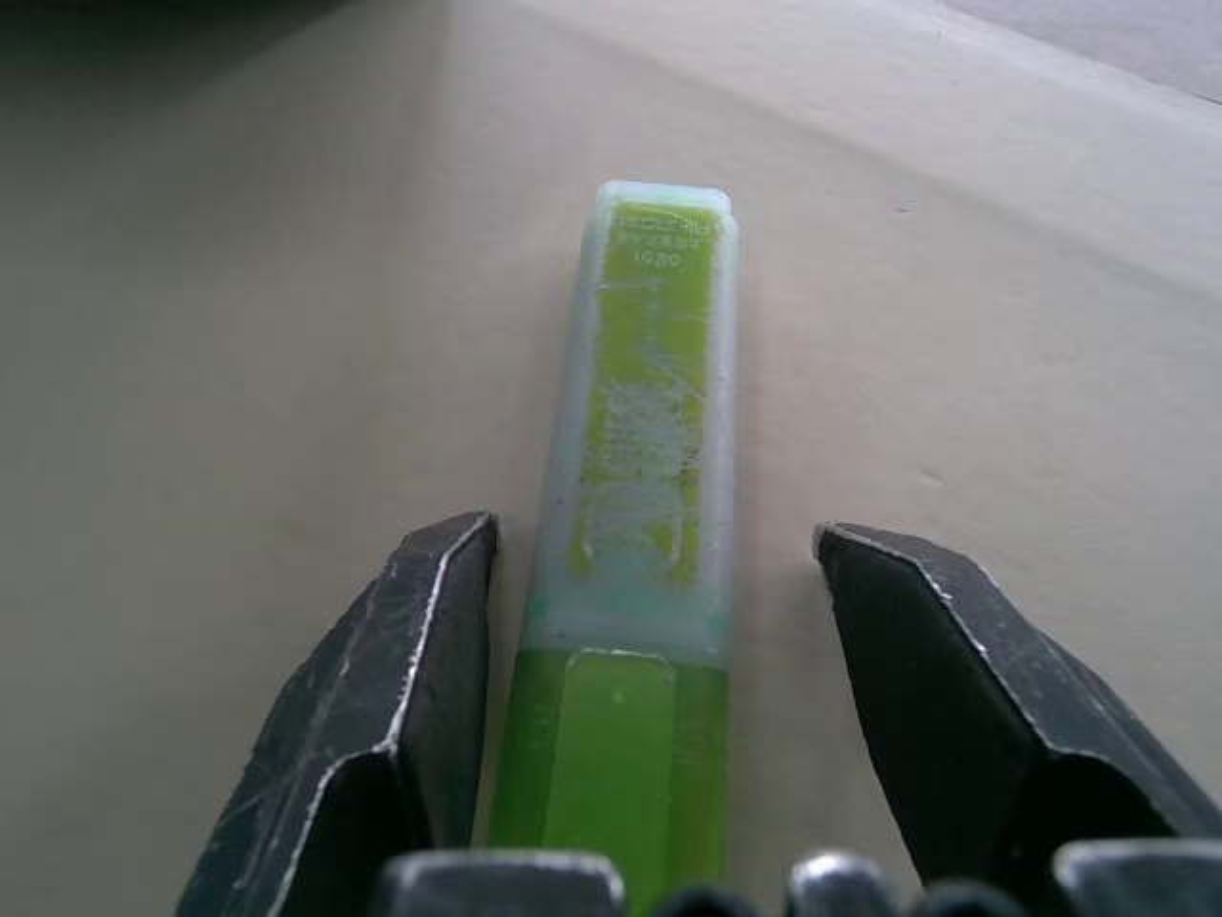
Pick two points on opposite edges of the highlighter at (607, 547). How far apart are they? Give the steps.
Actual size ≈ 2.4 cm
Opposite edges: (538, 546), (731, 551)
Size in the image = √((731 - 538)² + (551 - 546)²) = 193 px
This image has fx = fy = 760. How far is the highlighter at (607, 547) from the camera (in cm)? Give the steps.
Distance = focal length × actual size / size in the image = 760 × 2.4 / 193 = 9.5 cm
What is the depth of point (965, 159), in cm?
15.8
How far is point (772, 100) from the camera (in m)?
0.162
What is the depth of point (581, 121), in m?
0.155
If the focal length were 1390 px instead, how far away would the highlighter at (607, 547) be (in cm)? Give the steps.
Distance = focal length × actual size / size in the image = 1390 × 2.4 / 193 = 17.3 cm
